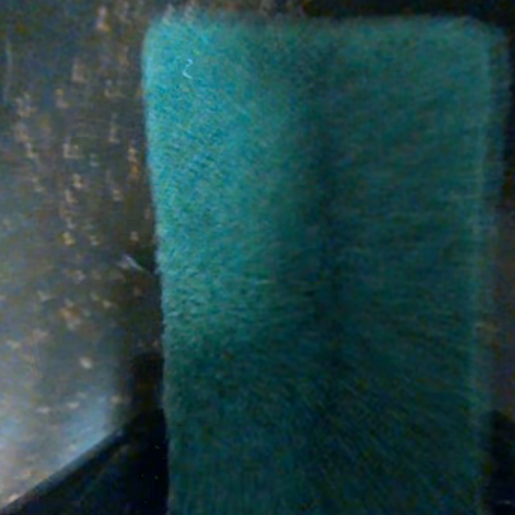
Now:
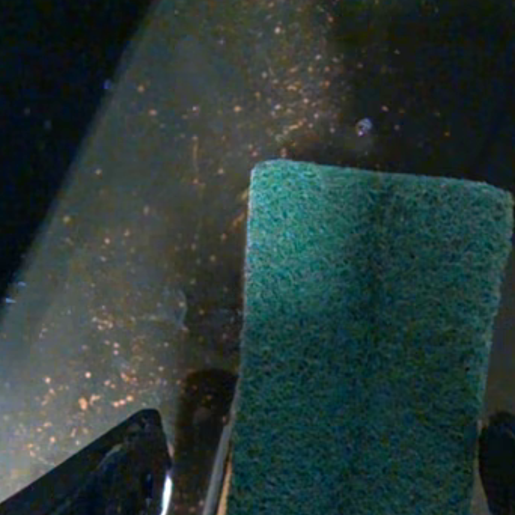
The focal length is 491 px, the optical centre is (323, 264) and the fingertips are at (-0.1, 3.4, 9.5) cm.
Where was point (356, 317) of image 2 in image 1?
[308, 221]
